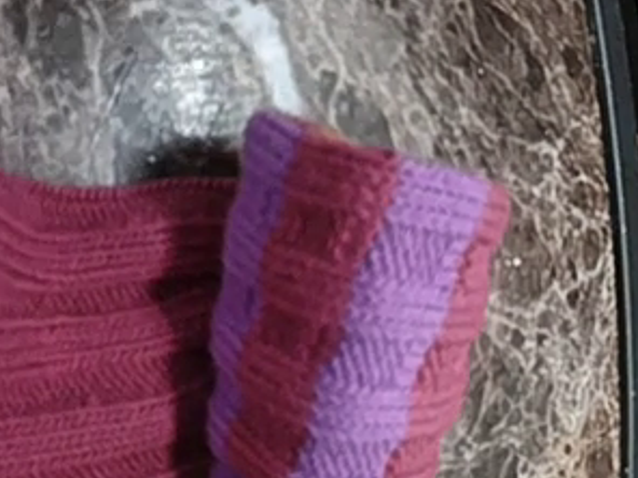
Which is nearer to the camera, would you say: the bunched maroon sock at (72, 380) or pixel (608, 244)?
The bunched maroon sock at (72, 380)
What distance is pixel (89, 169) from the camera at?
Approx. 89 mm
the depth at pixel (24, 18)?
Approx. 84 mm
If I'm looking through this camera, how far away is pixel (26, 153)?
Approx. 85 mm
